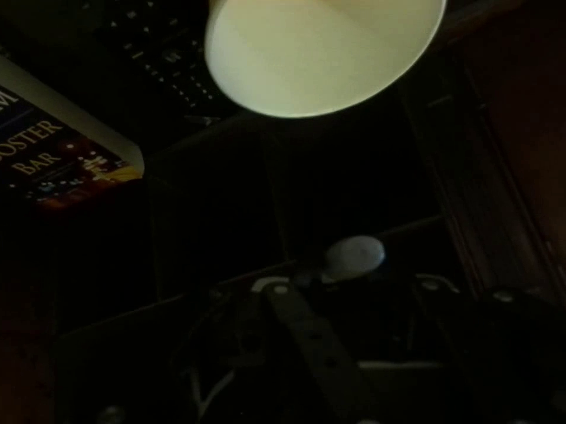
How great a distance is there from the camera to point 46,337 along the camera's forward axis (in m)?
0.397

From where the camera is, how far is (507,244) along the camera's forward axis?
27.1cm

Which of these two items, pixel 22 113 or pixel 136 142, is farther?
pixel 136 142

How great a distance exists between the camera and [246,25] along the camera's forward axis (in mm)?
194

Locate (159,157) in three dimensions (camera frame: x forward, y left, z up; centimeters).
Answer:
(40.1, 11.6, 5.1)

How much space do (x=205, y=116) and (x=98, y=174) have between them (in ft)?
0.369

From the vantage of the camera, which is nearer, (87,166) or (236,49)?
(236,49)

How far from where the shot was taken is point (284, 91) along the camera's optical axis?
202 millimetres

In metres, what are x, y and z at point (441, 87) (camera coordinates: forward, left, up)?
(0.318, -0.115, 0.090)

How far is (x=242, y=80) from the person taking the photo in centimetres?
18.7

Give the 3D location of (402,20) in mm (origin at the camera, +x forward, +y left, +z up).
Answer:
(180, -49, 79)

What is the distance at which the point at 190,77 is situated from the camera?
288mm

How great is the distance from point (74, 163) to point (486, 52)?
32.3 centimetres

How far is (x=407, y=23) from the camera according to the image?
0.179m

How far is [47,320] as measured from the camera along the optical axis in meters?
0.403

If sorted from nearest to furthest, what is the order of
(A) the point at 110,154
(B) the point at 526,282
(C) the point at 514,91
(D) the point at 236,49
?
1. (D) the point at 236,49
2. (B) the point at 526,282
3. (C) the point at 514,91
4. (A) the point at 110,154

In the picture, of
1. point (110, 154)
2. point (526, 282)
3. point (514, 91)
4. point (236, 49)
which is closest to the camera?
point (236, 49)

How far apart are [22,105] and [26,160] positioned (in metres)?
0.065

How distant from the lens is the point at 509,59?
0.306 metres

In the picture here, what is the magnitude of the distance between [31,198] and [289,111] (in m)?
0.288

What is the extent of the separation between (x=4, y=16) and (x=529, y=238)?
33.9cm
